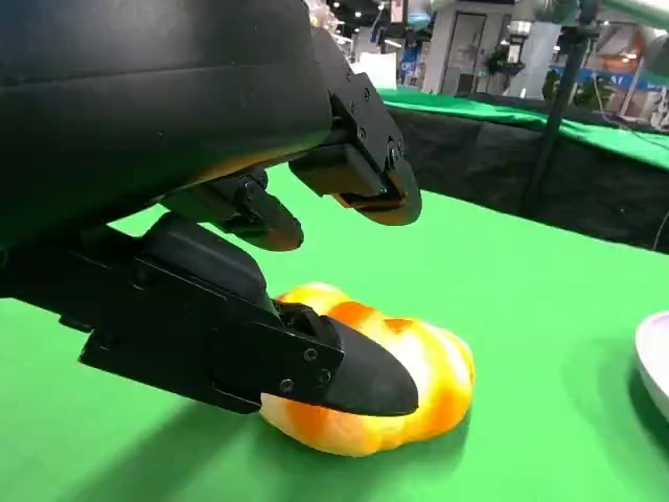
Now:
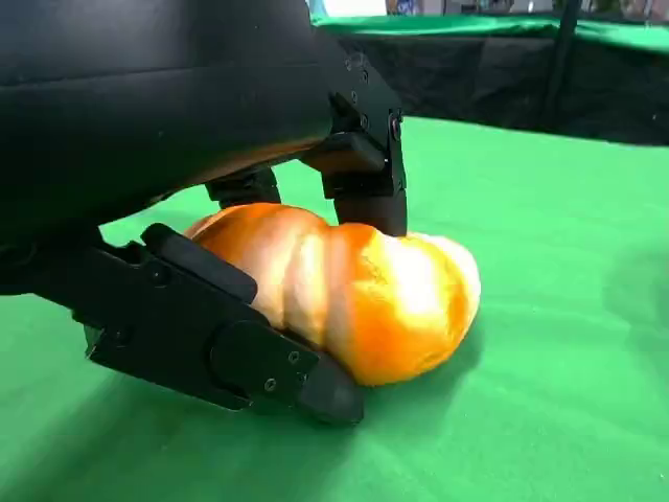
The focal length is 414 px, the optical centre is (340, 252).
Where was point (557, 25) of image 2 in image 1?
[545, 121]
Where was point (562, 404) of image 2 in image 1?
[527, 448]
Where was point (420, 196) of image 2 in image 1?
[423, 267]
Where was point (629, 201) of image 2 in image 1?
[591, 291]
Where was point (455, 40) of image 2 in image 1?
[456, 120]
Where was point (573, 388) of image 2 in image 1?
[535, 437]
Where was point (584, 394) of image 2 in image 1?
[543, 443]
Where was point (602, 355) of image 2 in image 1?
[558, 415]
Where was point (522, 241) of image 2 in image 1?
[504, 317]
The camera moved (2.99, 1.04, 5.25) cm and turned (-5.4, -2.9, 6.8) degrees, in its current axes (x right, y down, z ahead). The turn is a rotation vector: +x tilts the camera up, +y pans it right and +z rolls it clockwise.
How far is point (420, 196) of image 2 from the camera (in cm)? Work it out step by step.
Match in image 1: (423, 267)
Lens distortion: small
With the camera's turn undone = (423, 267) rotated by (5.4, 2.9, -6.8) degrees = (444, 217)
Shift in x = 444 - 420 = 24 px
Pixels from centre = 444 - 340 = 104 px
Depth = (focal length * move right - pixels from centre * move ahead) / shift = (414 * 2.99 - 104 * 5.25) / 24 = (1237.86 - 546) / 24 = 691.86 / 24 = 28.8 cm
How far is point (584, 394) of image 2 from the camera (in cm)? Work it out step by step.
Match in image 1: (543, 443)
Lens distortion: small
With the camera's turn undone = (543, 443) rotated by (5.4, 2.9, -6.8) degrees = (581, 376)
Shift in y = 376 - 394 = -18 px
Pixels from centre = 376 - 252 = 124 px
Depth = (focal length * move down - pixels from centre * move ahead) / shift = (414 * 1.04 - 124 * 5.25) / (-18) = (430.56 - 651) / (-18) = -220.44 / (-18) = 12.2 cm
